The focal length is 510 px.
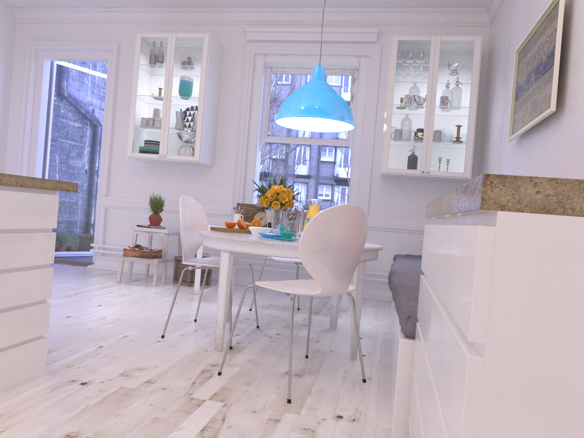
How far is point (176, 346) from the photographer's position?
279cm

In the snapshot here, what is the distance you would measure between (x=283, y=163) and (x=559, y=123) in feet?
20.9

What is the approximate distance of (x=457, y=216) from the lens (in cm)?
101

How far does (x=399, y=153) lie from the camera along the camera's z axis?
15.5ft

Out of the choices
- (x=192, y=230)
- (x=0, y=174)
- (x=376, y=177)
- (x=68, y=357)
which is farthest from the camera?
(x=376, y=177)

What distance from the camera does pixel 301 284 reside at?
8.22 ft

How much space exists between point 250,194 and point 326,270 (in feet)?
11.0

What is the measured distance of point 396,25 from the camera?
5.14 meters

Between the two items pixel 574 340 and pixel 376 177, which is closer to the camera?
pixel 574 340

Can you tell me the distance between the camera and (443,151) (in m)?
4.66

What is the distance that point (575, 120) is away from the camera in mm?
2367

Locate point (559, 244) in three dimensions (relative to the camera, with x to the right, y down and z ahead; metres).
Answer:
(0.32, 0.03, 0.61)

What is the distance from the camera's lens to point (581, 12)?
2403 millimetres

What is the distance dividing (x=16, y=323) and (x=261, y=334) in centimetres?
153

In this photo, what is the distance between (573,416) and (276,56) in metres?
5.22

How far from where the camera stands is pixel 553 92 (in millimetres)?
2522

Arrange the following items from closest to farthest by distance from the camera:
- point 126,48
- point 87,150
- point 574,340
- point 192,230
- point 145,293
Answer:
point 574,340, point 192,230, point 145,293, point 126,48, point 87,150

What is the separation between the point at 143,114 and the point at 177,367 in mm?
3475

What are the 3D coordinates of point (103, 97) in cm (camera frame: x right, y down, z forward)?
(-251, -162, 673)

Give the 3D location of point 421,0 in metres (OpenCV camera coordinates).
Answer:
(1.25, -2.10, 4.87)

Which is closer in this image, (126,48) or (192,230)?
(192,230)

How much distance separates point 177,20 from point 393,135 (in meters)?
2.75

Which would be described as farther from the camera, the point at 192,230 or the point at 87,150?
the point at 87,150
